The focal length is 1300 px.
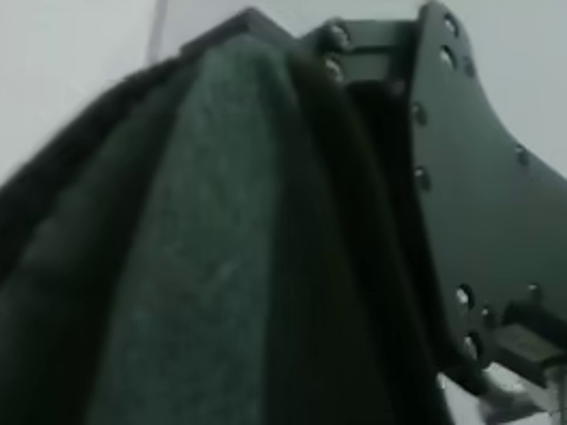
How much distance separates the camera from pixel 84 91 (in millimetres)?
935

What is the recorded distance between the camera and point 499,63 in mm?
1012

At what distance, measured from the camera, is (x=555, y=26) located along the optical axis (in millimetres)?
1020

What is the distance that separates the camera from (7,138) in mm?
825

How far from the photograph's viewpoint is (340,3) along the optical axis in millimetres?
1055

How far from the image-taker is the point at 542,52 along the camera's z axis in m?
1.012
